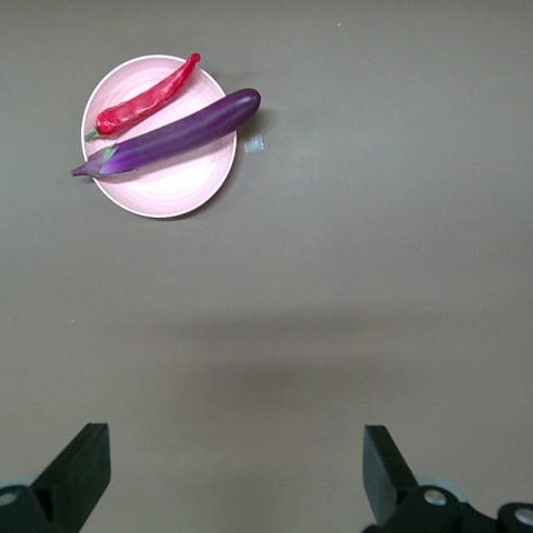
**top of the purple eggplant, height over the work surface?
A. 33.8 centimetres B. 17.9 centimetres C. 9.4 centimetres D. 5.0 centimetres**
D

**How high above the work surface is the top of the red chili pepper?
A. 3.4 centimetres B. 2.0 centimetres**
A

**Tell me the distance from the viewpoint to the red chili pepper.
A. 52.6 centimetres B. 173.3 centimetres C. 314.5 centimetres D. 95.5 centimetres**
A

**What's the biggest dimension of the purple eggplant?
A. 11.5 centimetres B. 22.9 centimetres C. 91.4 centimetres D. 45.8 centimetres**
B

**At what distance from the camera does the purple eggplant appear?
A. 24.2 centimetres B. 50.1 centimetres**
B

